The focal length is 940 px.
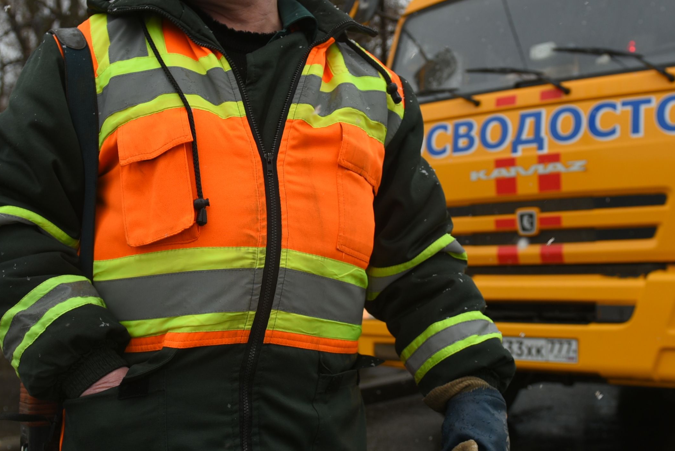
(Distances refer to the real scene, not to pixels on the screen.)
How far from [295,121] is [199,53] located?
0.18 metres

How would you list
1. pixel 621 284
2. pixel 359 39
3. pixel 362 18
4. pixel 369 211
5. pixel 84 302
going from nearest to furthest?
pixel 84 302 < pixel 369 211 < pixel 359 39 < pixel 621 284 < pixel 362 18

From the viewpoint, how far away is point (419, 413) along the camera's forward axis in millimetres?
6535

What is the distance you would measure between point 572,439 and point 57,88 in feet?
15.9

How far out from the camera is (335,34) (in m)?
1.62

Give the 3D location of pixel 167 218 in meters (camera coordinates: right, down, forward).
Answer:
(-0.24, -0.01, 1.34)

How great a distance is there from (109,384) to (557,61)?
12.5 feet

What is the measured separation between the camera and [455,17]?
5.30m

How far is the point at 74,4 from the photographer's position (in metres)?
9.95

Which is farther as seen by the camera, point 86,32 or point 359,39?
point 359,39

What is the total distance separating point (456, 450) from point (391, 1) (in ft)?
27.6

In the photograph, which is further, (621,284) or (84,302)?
(621,284)

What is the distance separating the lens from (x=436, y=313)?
5.40 ft

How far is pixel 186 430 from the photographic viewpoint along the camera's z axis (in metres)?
1.33

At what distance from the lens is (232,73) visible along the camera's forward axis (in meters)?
1.48

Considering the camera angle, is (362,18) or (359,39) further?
(362,18)

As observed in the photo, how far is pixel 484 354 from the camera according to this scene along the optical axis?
161cm

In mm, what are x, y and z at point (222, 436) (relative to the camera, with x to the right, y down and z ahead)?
(-161, 297, 1341)

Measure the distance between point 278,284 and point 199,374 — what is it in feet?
0.56

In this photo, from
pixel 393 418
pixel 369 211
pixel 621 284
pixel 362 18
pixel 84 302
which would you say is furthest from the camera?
pixel 393 418

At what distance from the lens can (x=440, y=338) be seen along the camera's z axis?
5.36 feet

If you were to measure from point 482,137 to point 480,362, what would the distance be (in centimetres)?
323

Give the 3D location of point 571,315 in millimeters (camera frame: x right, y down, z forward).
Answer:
(1123, 433, 4442)
